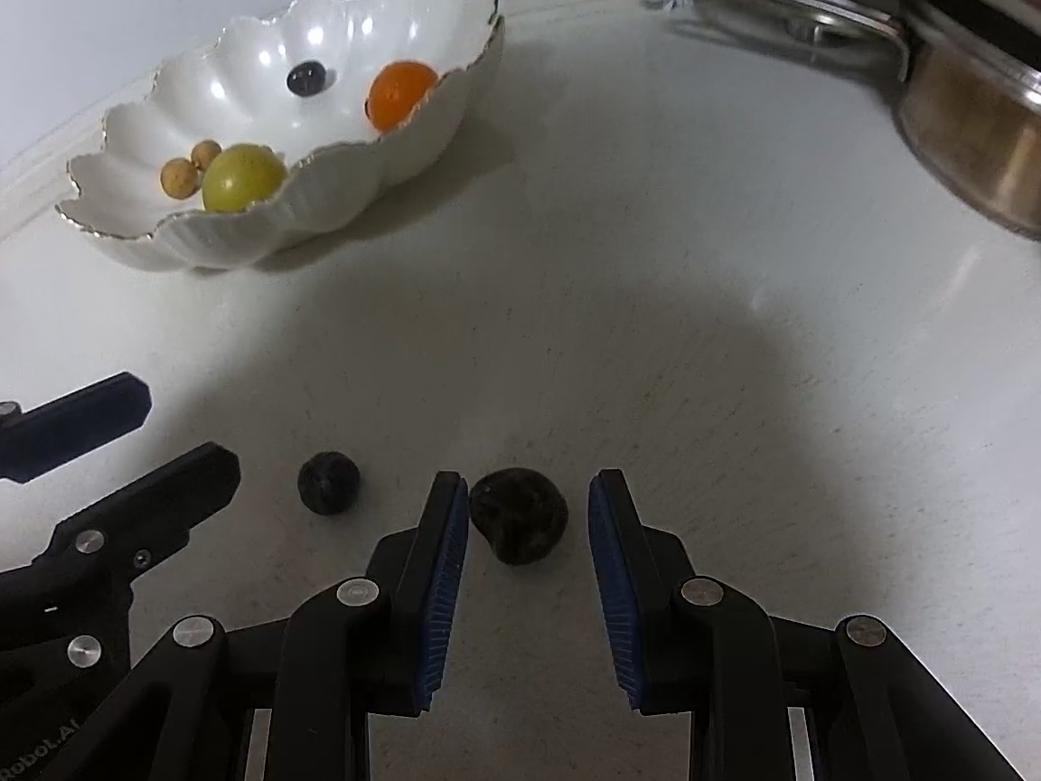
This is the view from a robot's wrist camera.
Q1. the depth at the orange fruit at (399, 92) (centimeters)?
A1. 27

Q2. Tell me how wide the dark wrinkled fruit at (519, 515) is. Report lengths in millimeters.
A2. 26

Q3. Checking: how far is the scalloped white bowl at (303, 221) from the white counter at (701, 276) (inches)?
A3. 7

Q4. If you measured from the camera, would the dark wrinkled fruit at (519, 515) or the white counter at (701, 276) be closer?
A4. dark wrinkled fruit

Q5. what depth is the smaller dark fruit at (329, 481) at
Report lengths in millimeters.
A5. 173

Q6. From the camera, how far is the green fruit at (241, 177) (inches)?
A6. 9

